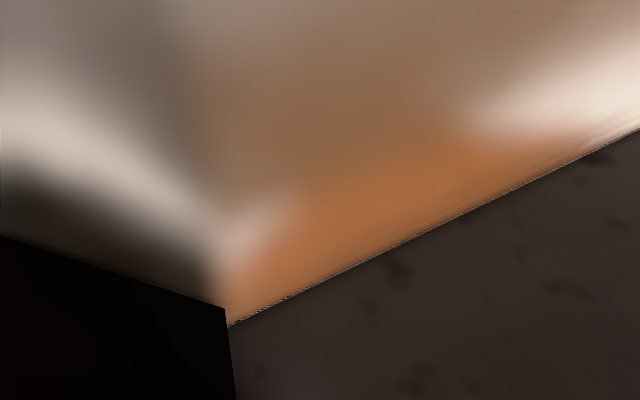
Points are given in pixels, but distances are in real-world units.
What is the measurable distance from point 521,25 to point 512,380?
0.25 metres

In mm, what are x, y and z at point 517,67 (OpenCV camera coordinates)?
(109, -73, 125)

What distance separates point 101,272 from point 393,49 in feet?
0.56

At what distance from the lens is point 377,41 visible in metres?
0.09

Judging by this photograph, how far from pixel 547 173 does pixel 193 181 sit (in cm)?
38.8

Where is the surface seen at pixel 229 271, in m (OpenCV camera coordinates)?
(-0.067, 0.053, 0.169)

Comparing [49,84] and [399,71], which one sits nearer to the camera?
[49,84]

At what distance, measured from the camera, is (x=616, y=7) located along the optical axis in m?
0.12

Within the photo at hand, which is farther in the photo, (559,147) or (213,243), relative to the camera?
(559,147)

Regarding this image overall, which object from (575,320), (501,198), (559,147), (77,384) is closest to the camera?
(77,384)

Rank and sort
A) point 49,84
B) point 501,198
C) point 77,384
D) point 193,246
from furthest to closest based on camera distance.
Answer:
point 501,198 → point 193,246 → point 77,384 → point 49,84

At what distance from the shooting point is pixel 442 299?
0.755ft

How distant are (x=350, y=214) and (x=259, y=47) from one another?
126mm

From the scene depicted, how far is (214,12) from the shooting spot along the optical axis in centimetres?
6.3

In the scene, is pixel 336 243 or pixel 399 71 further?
pixel 336 243

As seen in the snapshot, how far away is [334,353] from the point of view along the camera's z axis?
0.22m

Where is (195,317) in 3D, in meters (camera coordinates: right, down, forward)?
(-0.092, 0.087, 0.169)

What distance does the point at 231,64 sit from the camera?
74 millimetres

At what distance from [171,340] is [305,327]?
134 mm

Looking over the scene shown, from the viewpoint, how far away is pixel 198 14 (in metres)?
0.06

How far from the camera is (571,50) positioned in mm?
132

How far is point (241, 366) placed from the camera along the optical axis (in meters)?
0.23

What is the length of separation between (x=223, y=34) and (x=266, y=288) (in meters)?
0.20
